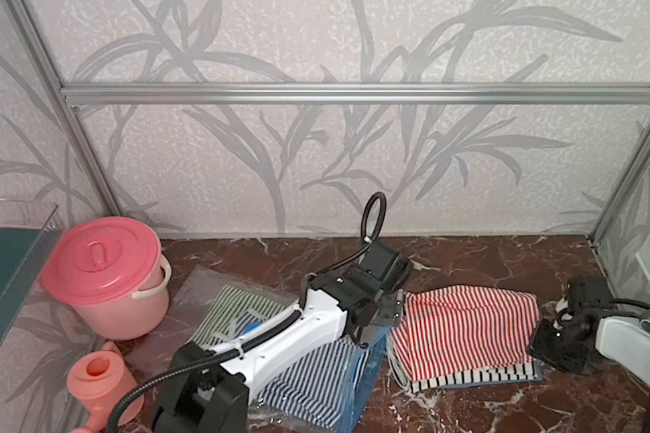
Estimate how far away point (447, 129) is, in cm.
105.1
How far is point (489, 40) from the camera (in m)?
0.908
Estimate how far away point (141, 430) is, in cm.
91.9
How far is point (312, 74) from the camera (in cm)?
95.4
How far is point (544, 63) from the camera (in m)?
0.942
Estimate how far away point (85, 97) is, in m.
0.949
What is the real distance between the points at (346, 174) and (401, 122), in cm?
17.1
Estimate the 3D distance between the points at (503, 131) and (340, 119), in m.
0.352
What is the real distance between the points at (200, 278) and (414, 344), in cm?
51.8
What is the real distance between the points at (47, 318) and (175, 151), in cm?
43.0
